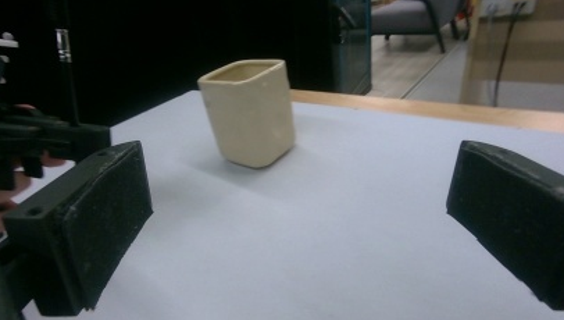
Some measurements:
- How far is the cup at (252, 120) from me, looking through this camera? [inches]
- 12.6 in
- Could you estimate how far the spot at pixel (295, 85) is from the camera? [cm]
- 160.8 cm
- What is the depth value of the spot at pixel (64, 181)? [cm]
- 6.5 cm
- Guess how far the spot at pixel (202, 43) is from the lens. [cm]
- 134.7 cm
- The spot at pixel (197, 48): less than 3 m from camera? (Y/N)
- Y
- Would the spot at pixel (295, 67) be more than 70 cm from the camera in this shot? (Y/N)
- Y
